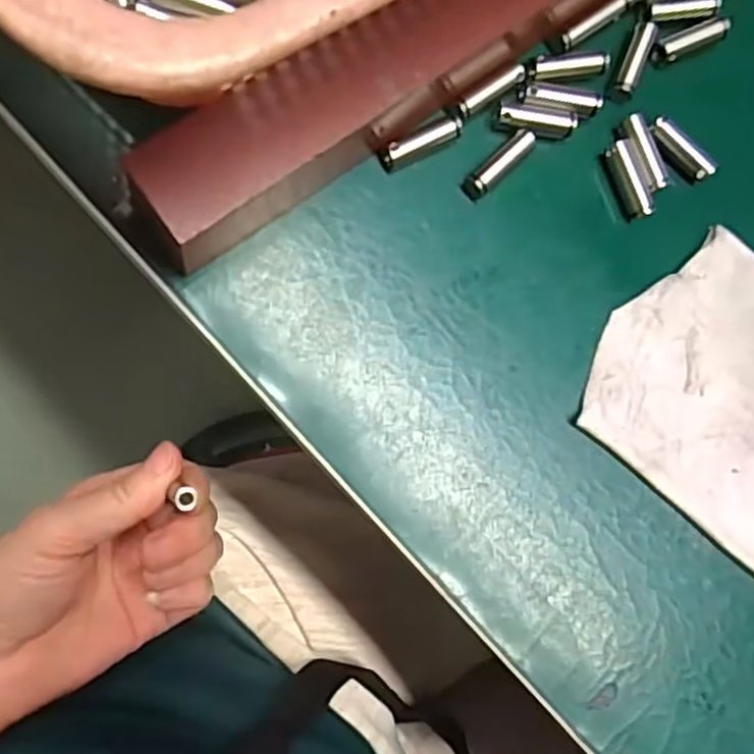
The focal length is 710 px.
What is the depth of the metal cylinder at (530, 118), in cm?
22.1
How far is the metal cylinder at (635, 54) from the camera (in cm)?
22.5
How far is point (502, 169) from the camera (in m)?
0.215
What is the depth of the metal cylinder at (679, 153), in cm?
22.3
